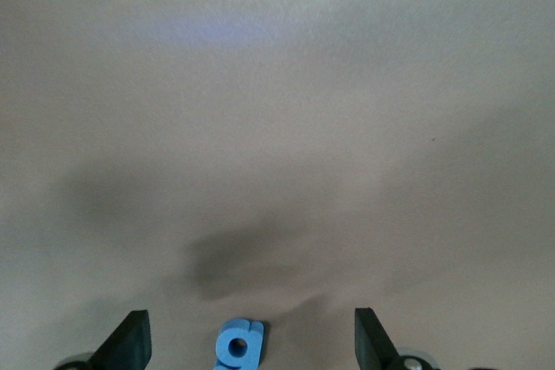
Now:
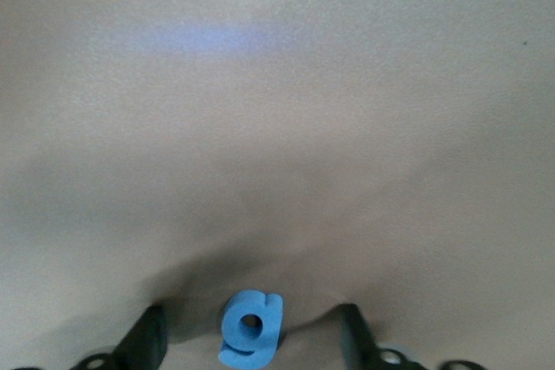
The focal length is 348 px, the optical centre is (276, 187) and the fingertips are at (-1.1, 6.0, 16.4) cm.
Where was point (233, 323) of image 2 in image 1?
[225, 344]
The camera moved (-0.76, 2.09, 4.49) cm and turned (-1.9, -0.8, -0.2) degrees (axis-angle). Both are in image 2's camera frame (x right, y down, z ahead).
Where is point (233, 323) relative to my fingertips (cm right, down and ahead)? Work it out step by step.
Same point in image 1: (225, 344)
Lens distortion: small
Without the rotation = (225, 344) rotated by (1.9, 0.8, 0.2) degrees = (230, 330)
Disparity in y = 330 - 323 = 7 px, too small to triangulate
Estimated depth ≈ 13.7 cm
Right of the camera = (x - centre x) · depth / focal length = (233 - 276) · 13.7 / 348 = -1.7 cm
Down from the camera = (y - centre y) · depth / focal length = (323 - 187) · 13.7 / 348 = 5.4 cm
From the fingertips = (right, down, depth) - fingertips = (-1.7, 5.4, 13.7) - (-1.1, 6.0, 16.4) = (-0.6, -0.6, -2.7) cm
Would the fingertips close on that exact spot? maybe
